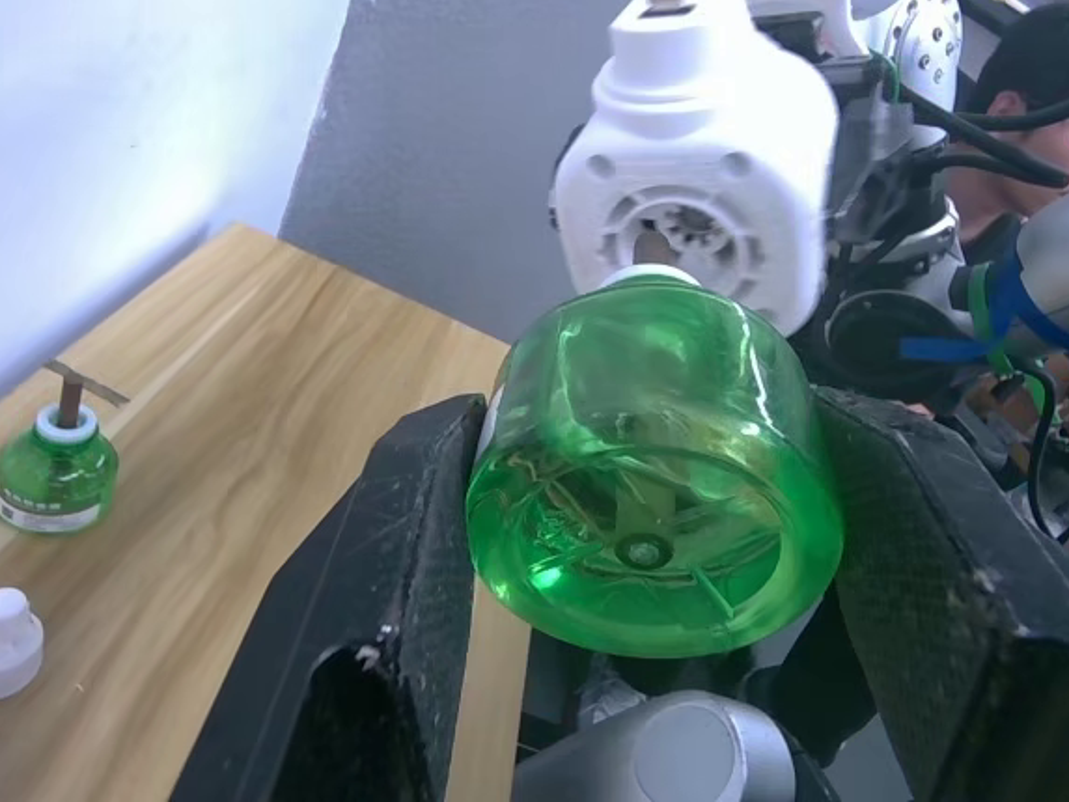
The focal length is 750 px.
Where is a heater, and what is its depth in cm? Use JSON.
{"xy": [709, 187], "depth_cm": 12.7}
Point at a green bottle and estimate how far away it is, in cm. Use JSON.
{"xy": [646, 465], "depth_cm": 8.0}
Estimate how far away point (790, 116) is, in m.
0.129
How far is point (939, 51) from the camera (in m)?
0.277
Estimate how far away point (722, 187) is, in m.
0.126
